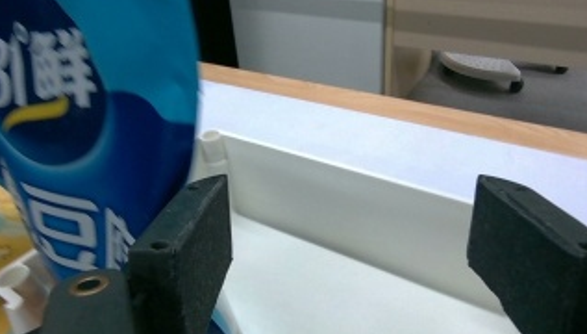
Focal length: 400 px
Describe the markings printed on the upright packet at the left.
It has white Chinese-style characters and a curved yellow stroke printed on it.
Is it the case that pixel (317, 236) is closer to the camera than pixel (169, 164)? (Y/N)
N.
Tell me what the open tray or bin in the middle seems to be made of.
It seems to be made of smooth, rigid plastic.
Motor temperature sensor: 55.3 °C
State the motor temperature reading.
55.3 °C
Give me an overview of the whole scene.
Two dark gripper fingers reach over a white container on a pale tabletop, with a blue packet standing close by on the left. Beyond the wood-coloured table edge, part of a wheeled base can be seen on a grey floor.
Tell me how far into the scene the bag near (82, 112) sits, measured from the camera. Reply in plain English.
0.148 m.
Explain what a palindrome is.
A palindrome is a word or phrase that reads the same forwards and backwards, such as "level".
